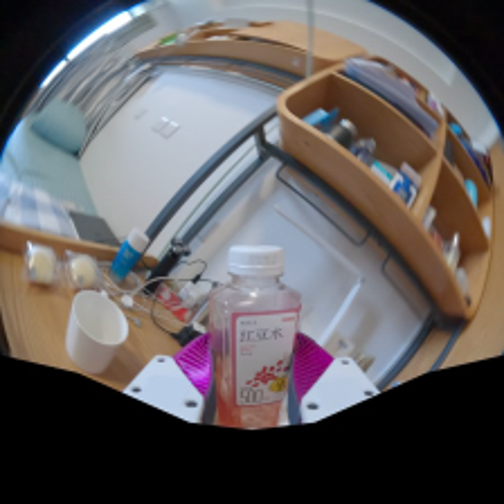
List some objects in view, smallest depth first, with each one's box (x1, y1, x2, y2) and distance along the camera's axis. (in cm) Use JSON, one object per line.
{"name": "blue bottle", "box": [110, 227, 148, 284], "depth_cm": 33.0}
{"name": "white cable", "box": [112, 299, 176, 322], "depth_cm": 33.7}
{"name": "red packet", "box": [155, 284, 191, 322], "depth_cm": 47.3}
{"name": "gray laptop", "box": [68, 212, 122, 248], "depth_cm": 48.2}

